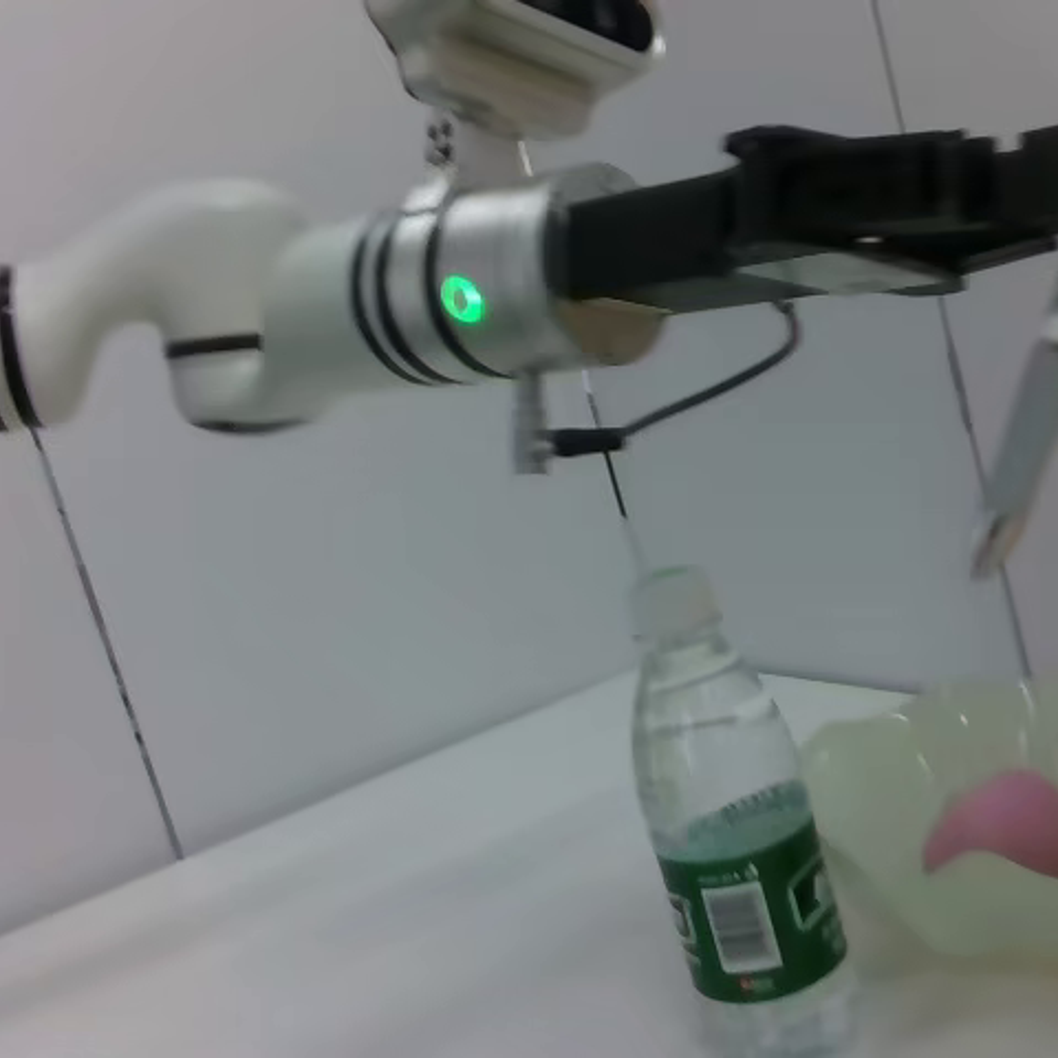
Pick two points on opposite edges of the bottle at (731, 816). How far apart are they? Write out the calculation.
Real span: about 5.7 cm
Edge pixels: (651, 837), (807, 798)
Span in pixels = sqrt((807 - 651)^2 + (837 - 798)^2) = 161 px
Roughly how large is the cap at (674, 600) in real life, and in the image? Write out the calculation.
Real span: about 2.9 cm
Edge pixels: (634, 612), (712, 590)
Span in pixels = sqrt((712 - 634)^2 + (612 - 590)^2) = 81 px
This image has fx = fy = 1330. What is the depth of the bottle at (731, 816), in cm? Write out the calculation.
Depth = focal length * real span / span in pixels = 1330 * 5.7 / 161 = 47.1 cm
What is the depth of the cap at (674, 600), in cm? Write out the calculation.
Depth = focal length * real span / span in pixels = 1330 * 2.9 / 81 = 47.6 cm
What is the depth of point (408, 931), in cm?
69.3
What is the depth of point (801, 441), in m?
0.881
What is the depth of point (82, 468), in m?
0.904
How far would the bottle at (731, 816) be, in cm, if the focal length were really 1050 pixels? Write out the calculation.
Depth = focal length * real span / span in pixels = 1050 * 5.7 / 161 = 37.2 cm
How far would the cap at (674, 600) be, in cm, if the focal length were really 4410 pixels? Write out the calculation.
Depth = focal length * real span / span in pixels = 4410 * 2.9 / 81 = 157.9 cm
